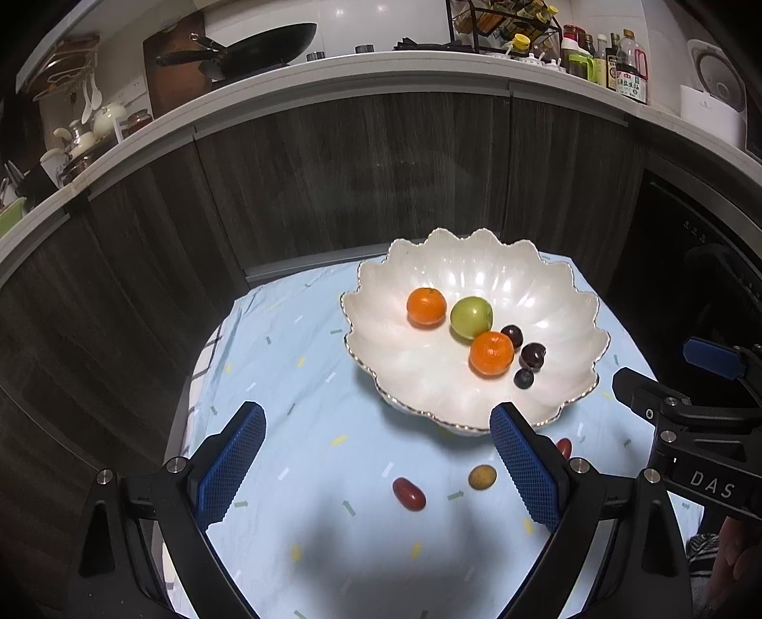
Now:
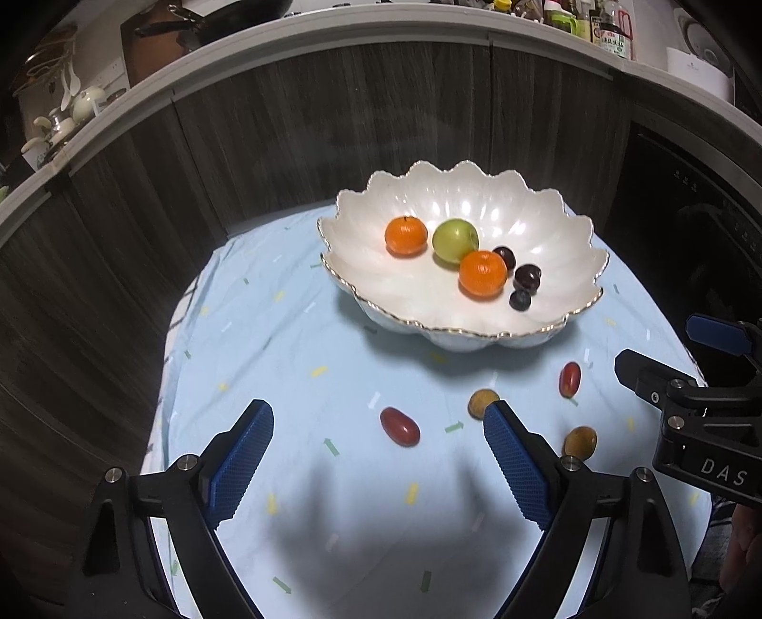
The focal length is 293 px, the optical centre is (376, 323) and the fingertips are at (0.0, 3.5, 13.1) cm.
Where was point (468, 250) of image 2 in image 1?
[482, 329]
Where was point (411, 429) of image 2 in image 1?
[418, 497]
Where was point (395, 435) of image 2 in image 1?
[404, 502]
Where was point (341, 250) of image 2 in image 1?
[361, 326]
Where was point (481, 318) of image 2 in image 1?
[487, 397]
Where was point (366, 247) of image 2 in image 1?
[386, 319]
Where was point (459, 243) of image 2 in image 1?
[475, 321]
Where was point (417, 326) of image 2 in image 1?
[429, 416]
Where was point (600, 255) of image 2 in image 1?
[602, 337]
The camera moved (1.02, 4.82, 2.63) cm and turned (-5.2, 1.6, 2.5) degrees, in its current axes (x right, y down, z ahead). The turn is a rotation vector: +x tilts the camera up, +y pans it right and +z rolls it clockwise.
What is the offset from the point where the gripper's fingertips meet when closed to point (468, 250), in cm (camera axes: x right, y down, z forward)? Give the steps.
Same point in image 1: (482, 329)
Lens distortion: too large to triangulate
Depth ≈ 27.8 cm
Right of the camera ≈ 9.2 cm
Down from the camera ≈ -7.3 cm
From the fingertips = (right, down, depth) - fingertips = (9.2, -7.3, 27.8) - (0.0, 3.5, 13.1) = (9.2, -10.8, 14.7) cm
Is that point where the fingertips would close? no
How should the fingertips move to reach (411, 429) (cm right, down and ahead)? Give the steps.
Same point in image 1: (418, 497)
Lens distortion: too large to triangulate
Depth ≈ 19.4 cm
Right of the camera ≈ 2.4 cm
Down from the camera ≈ 7.4 cm
From the fingertips = (right, down, depth) - fingertips = (2.4, 7.4, 19.4) - (0.0, 3.5, 13.1) = (2.4, 3.9, 6.3) cm
Is that point where the fingertips would close? no
